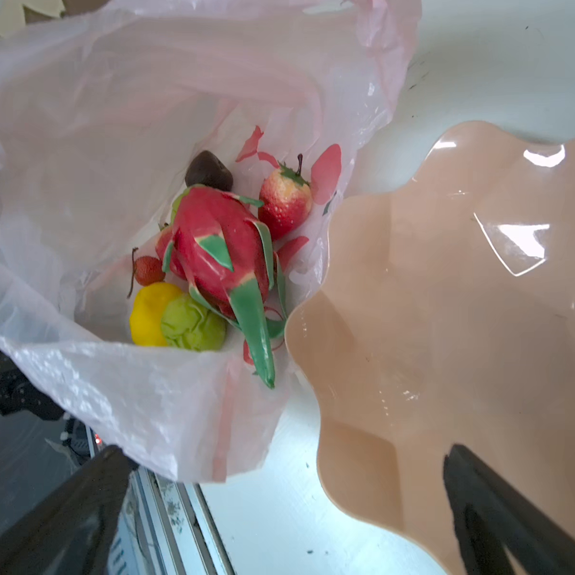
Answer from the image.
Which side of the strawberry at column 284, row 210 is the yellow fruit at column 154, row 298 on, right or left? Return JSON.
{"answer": "left"}
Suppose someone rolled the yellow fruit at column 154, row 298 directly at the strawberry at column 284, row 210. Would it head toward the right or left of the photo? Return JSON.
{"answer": "right"}
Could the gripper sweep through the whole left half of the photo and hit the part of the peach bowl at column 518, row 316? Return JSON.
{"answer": "no"}
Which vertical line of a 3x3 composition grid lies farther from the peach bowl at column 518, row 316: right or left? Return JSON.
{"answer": "left"}
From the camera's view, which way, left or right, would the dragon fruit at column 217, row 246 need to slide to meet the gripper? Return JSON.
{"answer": "right"}
